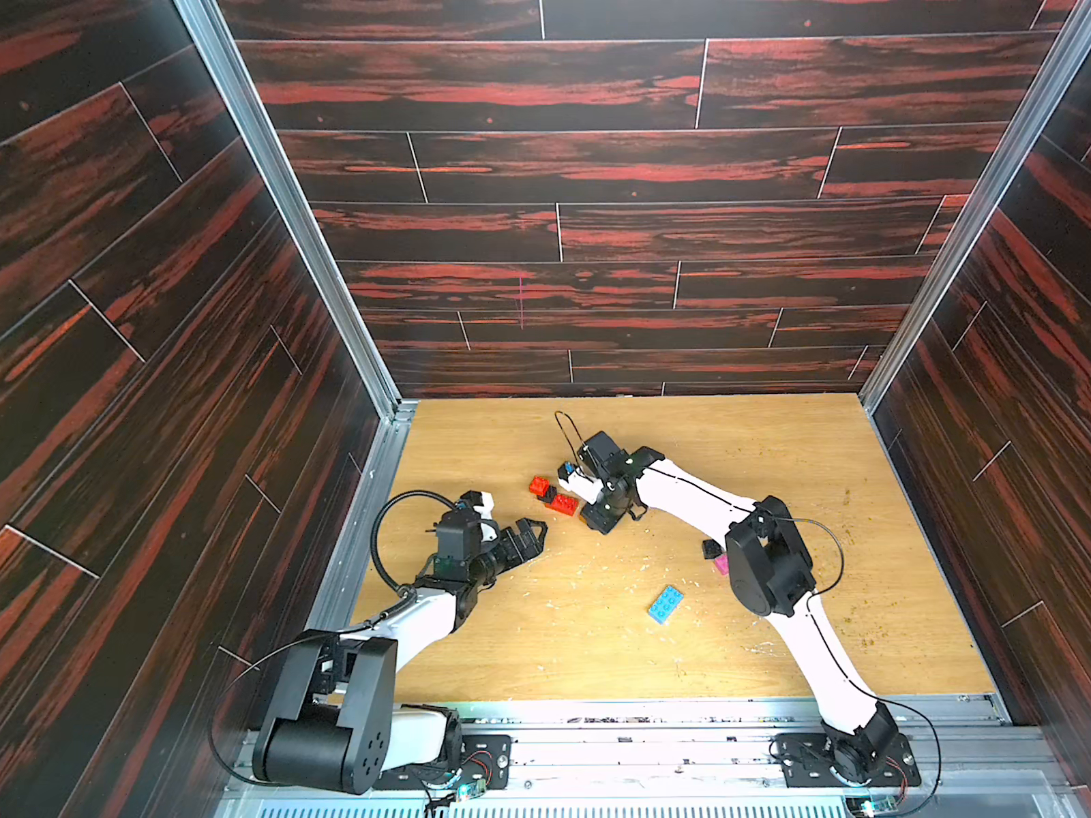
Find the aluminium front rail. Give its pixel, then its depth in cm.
(711, 758), 76.7 cm
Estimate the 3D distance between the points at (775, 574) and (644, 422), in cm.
63.3
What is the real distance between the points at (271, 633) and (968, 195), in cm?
141.0
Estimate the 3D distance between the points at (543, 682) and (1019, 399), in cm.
89.6
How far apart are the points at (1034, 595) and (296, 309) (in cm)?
132.4
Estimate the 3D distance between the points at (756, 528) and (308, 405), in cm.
81.8
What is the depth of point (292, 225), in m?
0.874
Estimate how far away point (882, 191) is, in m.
0.862
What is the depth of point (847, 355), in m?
1.166
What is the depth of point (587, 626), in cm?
89.0
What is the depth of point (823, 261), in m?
0.958
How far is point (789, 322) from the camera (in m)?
1.075
